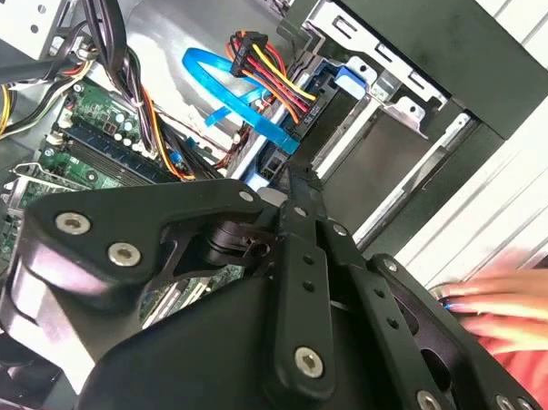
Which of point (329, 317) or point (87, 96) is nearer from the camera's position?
point (329, 317)

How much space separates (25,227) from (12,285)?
0.053 feet

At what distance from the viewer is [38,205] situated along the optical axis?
0.233ft

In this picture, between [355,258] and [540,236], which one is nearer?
[355,258]

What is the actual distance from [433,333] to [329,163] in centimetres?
12.4

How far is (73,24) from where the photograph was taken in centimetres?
24.3

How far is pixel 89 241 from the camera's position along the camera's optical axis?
0.230ft

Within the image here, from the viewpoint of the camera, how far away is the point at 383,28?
164 millimetres

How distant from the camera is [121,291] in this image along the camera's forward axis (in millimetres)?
68

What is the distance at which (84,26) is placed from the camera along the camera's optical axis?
261 mm

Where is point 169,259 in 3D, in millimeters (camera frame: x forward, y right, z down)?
(99, -29, 15)

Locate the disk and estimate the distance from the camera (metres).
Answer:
(340,114), 0.201 metres

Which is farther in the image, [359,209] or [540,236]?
[540,236]

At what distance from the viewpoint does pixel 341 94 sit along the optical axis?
19.6cm

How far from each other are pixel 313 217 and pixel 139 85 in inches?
7.77

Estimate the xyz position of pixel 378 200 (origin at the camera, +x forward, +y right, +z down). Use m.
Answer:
(0.216, 0.063, -0.003)

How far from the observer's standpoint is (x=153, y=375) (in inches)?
2.26
